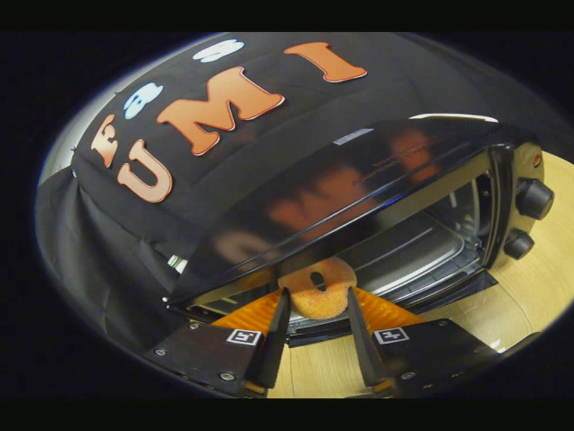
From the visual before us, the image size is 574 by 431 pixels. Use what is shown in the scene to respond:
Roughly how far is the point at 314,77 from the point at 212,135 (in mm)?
383

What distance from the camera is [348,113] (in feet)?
1.674

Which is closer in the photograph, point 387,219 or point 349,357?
point 387,219

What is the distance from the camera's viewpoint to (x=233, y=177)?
0.650 metres

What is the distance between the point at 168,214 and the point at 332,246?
84.6 centimetres

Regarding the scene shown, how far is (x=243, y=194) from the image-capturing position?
2.247 feet

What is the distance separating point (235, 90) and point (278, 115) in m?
0.182

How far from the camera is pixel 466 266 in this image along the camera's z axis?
125 mm

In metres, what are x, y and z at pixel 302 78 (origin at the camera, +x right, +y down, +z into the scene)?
(0.022, -0.482, 0.455)

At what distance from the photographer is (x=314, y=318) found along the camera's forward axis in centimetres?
12.7

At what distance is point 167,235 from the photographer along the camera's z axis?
80.7cm

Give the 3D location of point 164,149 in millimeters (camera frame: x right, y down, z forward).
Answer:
(-471, -283, 585)

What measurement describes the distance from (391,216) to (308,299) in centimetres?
9.5

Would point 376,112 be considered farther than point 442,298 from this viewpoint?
Yes

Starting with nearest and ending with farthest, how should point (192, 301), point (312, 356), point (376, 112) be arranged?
point (192, 301) → point (312, 356) → point (376, 112)

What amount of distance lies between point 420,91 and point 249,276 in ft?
2.570

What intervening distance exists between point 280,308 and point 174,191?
746 mm

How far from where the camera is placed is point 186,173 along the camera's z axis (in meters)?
0.642

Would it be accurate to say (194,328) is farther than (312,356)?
No

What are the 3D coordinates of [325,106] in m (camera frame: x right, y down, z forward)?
(0.102, -0.387, 0.505)

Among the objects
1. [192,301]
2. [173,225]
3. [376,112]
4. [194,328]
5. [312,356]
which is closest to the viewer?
[194,328]

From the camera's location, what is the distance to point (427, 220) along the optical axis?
171 millimetres

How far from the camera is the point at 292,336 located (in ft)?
0.690
